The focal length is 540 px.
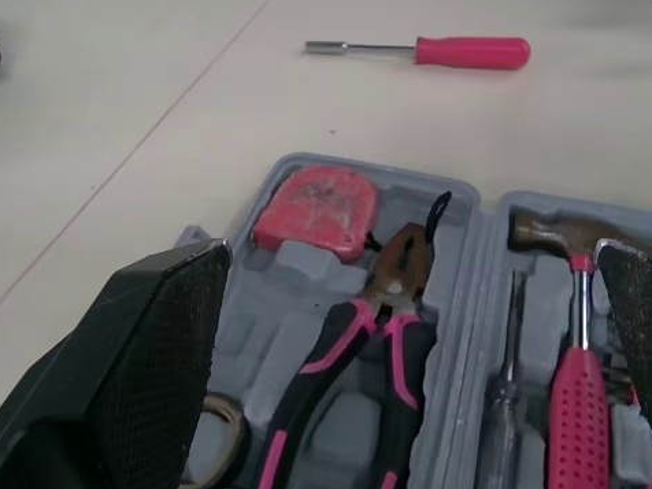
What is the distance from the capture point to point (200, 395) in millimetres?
88

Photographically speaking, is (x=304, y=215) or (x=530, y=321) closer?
(x=530, y=321)

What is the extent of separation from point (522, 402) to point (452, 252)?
80mm

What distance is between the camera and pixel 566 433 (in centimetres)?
20.6

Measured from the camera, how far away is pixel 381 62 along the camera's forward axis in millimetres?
411

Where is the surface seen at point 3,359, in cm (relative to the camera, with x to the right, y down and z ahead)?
(-15.1, 5.4, 26.7)

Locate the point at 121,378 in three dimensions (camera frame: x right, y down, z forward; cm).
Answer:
(-2.3, 1.5, 6.4)

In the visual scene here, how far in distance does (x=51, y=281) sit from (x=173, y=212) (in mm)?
72

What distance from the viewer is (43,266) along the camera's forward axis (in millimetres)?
303

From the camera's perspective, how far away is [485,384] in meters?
0.22

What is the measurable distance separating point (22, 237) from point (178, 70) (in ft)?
0.59

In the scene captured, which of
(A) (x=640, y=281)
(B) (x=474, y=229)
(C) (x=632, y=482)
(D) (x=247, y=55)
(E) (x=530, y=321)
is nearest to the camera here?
(A) (x=640, y=281)

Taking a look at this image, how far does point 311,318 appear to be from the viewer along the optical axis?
0.25 meters

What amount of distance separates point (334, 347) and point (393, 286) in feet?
0.14

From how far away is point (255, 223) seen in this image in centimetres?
29.3

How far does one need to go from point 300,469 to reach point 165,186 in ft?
0.64

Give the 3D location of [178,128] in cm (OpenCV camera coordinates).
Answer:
(-10.1, -8.1, 37.7)

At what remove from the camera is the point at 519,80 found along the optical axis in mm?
382

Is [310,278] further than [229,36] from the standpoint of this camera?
No

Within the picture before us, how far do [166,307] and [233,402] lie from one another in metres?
0.17

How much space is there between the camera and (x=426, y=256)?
0.884ft

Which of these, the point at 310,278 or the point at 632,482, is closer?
the point at 632,482

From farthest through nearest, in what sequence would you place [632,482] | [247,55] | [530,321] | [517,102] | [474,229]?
[247,55]
[517,102]
[474,229]
[530,321]
[632,482]
